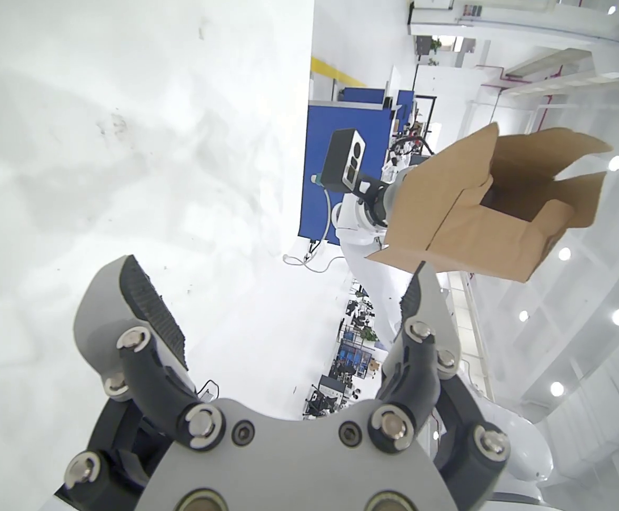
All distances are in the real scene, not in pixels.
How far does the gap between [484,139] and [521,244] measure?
0.074 m

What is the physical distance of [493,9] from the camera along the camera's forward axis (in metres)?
4.447

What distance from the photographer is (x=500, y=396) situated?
19.754ft

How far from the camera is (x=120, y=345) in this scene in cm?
6.9

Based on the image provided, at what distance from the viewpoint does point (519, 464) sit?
0.385 m

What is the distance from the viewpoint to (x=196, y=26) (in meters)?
0.225

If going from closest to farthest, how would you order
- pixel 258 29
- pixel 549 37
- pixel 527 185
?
pixel 527 185 < pixel 258 29 < pixel 549 37

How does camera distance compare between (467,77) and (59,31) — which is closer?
(59,31)

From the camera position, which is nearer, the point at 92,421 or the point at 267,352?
the point at 92,421

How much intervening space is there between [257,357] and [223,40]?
271.2cm

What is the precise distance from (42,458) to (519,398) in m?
7.999

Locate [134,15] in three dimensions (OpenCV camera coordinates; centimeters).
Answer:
(-13.3, -18.3, 17.1)

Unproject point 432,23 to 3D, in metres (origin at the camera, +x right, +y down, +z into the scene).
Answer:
(2.559, -4.804, 5.043)

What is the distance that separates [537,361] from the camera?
211.99 inches

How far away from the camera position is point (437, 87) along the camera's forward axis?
6.479 metres

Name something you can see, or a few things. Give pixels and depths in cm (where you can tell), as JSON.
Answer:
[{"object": "blue partition", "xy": [348, 125]}, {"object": "carton", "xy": [475, 237], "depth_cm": 18.1}]

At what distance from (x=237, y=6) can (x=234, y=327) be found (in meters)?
2.038

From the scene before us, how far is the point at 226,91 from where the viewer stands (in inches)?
11.26
